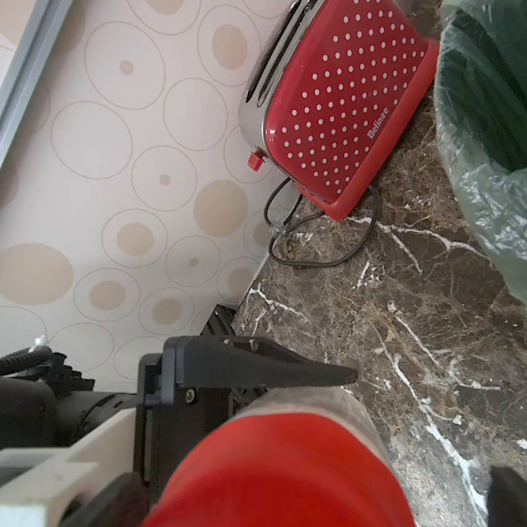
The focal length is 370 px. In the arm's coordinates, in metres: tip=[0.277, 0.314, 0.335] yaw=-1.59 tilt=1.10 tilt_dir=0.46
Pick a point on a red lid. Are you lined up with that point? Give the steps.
Red lid: pixel (275, 522)
Going straight down, the gripper lands at: (317, 490)
Error right in the image ≈ 0.009 m, after correcting for the viewing angle (in raw pixels, the point is left of the landing spot)
Error up in the image ≈ -0.005 m
Image right, in the arm's axes = (cos(yaw), sin(yaw)) = (cos(-1.59), sin(-1.59)) = (-0.019, -1.000)
Image up, in the arm's axes = (-sin(yaw), cos(yaw)) = (1.000, -0.019)
Move = error right × image right + error up × image up = 0.009 × (-0.019, -1.000) + (-0.005) × (1.000, -0.019) = (-0.005, -0.009) m
New position = tip + move = (0.277, 0.314) + (-0.005, -0.009) = (0.272, 0.305) m
Distance to move = √((-0.005)² + (-0.009)²) = 0.010 m
Lined up (within 0.02 m)? 0.010 < 0.02, so yes
